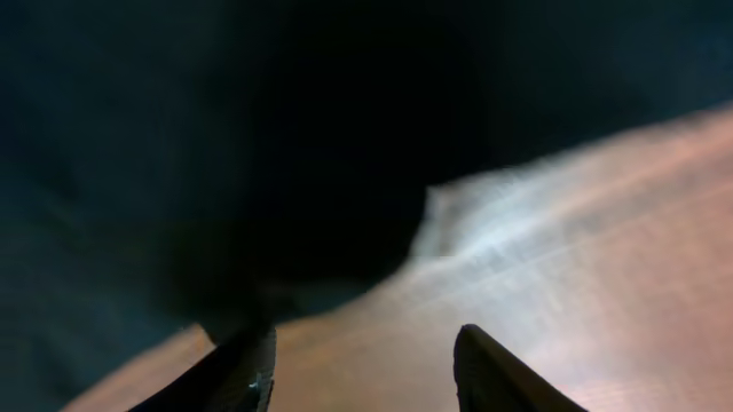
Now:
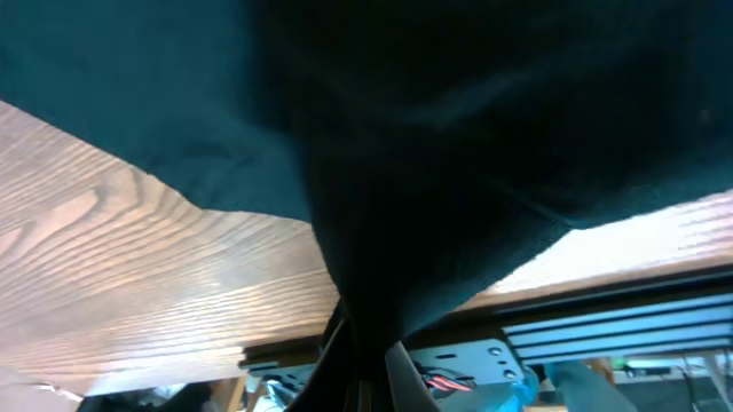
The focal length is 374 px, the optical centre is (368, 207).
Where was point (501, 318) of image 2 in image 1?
out of view
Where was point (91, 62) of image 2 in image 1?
out of view
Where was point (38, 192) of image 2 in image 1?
out of view
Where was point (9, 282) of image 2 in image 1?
out of view
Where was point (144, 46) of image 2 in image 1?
out of view
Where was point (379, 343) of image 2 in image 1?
on the gripper
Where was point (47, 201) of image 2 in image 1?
out of view
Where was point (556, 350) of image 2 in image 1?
out of view
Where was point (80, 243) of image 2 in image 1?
out of view
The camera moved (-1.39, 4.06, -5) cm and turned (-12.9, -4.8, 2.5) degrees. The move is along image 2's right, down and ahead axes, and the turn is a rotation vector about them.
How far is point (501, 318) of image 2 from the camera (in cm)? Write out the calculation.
Same point in image 1: out of view, so can't triangulate
Estimated depth: about 26.2 cm
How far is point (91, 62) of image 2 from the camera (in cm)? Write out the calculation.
Same point in image 1: out of view, so can't triangulate
Estimated depth: about 17.7 cm
